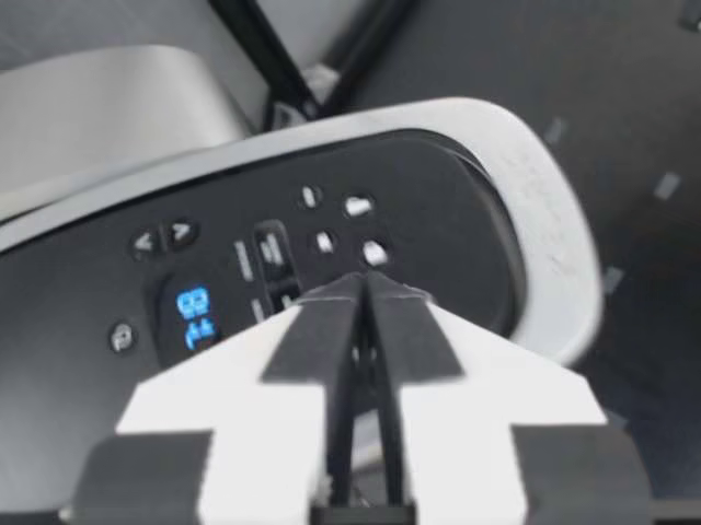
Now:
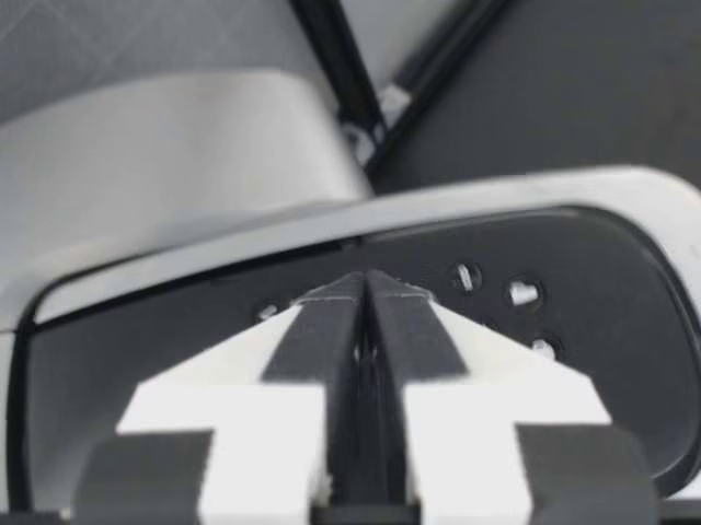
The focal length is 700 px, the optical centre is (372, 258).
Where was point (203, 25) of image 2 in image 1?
[118, 17]
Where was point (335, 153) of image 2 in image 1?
[216, 110]
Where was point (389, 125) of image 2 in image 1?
[320, 101]
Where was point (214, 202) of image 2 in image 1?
[106, 156]
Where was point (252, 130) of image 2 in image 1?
[140, 95]
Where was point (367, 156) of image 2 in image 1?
hidden
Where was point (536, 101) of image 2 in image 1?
[456, 70]
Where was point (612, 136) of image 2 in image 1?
[528, 96]
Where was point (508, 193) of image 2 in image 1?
[348, 125]
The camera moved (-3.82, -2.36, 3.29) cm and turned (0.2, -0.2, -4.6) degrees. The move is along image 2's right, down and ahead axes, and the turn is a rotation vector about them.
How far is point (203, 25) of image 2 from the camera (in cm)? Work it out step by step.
Same point in image 1: (118, 17)
Lens distortion: small
Corrected for the turn = (118, 17) rotated by (-0.2, 0.2, 4.6) degrees = (141, 1)
Parallax in x = 141 − 203 = -62 px
Pixels from centre = 141 − 372 = -231 px
Depth = (focal length × move right − pixels from centre × move ahead) ÷ parallax = (700 × (-3.82) − (-231) × 3.29) ÷ (-62) = (-2674 − (-759.99)) ÷ (-62) = -1914.01 ÷ (-62) = 30.9 cm
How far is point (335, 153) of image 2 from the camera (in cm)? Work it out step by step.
Same point in image 1: (216, 110)
Lens distortion: small
Corrected for the turn = (216, 110) rotated by (-0.2, 0.2, 4.6) degrees = (231, 101)
Parallax in x = 231 − 335 = -104 px
Pixels from centre = 231 − 372 = -141 px
Depth = (focal length × move right − pixels from centre × move ahead) ÷ parallax = (700 × (-3.82) − (-141) × 3.29) ÷ (-104) = (-2674 − (-463.89)) ÷ (-104) = -2210.11 ÷ (-104) = 21.3 cm
